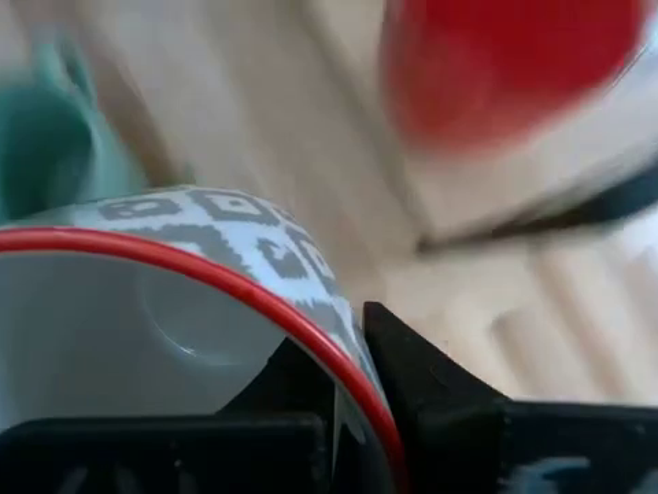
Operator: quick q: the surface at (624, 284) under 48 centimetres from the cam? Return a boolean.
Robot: True
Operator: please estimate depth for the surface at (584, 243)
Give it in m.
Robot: Approximately 0.296 metres
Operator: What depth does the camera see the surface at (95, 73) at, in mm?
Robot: Approximately 293 millimetres
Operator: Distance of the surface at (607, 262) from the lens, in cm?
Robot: Approximately 29.5 centimetres
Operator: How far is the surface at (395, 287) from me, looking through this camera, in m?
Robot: Approximately 0.288 metres
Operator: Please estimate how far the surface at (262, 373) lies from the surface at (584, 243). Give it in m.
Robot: Approximately 0.287 metres
